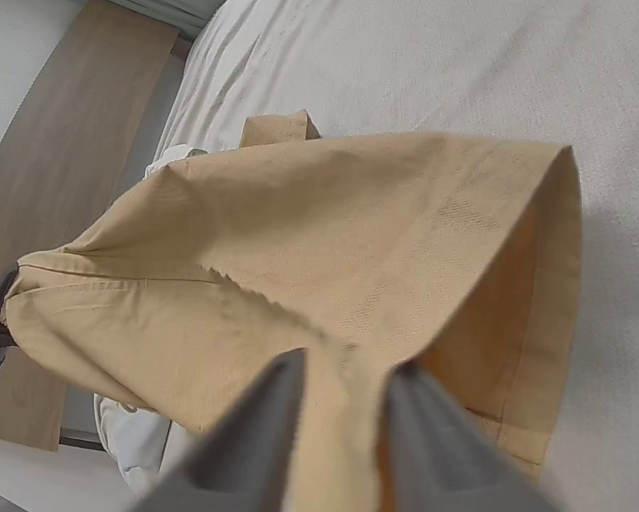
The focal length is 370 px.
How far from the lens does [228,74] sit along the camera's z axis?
0.687 metres

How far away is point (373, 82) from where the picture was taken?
291 millimetres

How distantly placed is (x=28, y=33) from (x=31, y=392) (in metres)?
1.169

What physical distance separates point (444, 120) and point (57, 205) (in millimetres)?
1125

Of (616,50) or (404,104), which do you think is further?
(404,104)

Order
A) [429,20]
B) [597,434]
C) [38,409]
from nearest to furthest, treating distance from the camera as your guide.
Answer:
1. [597,434]
2. [429,20]
3. [38,409]

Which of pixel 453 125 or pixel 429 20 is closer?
pixel 453 125

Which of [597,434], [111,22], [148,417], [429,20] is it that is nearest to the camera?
[597,434]

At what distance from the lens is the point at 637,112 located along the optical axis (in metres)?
0.122

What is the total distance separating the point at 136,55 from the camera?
1140 millimetres

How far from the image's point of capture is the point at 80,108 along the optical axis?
1.014 meters

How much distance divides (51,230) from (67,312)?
2.933ft

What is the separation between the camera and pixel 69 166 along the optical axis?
982mm

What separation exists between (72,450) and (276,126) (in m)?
1.100

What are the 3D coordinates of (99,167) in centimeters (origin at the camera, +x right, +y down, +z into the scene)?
(-69.5, -24.5, 103.5)

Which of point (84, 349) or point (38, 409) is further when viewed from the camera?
point (38, 409)

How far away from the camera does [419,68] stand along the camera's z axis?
0.248m

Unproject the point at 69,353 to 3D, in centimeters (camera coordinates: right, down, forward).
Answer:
(-19.2, 8.4, 26.1)

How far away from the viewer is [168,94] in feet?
3.923

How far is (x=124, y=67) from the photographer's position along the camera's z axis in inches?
43.80

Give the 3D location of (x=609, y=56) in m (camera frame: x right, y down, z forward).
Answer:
(0.146, -0.091, 0.132)

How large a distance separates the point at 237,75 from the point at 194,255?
20.60 inches

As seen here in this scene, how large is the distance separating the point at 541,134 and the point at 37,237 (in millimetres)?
1178
